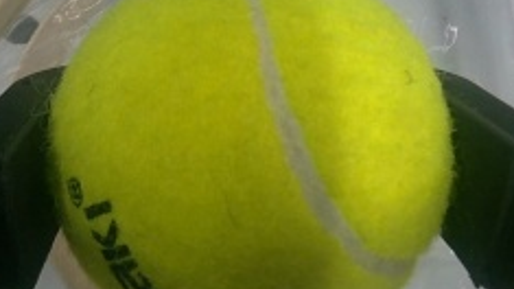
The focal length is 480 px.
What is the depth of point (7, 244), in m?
0.074
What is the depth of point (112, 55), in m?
0.076
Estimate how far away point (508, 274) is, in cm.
7.9
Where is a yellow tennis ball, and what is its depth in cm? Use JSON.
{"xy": [248, 152], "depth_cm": 6.3}
